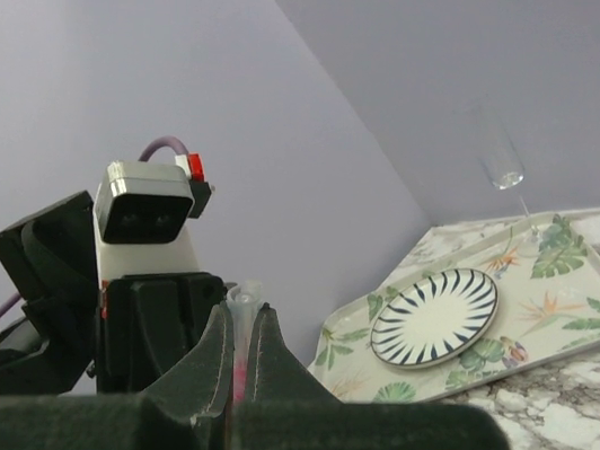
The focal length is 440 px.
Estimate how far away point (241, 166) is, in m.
0.807
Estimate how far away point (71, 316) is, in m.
0.300
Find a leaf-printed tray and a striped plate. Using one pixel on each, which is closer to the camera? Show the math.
Leaf-printed tray: pixel (562, 298), depth ~ 55.5 cm
Striped plate: pixel (439, 315), depth ~ 66.8 cm
Comparison: 55.5 < 66.8
Closer: leaf-printed tray
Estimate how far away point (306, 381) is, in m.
0.085
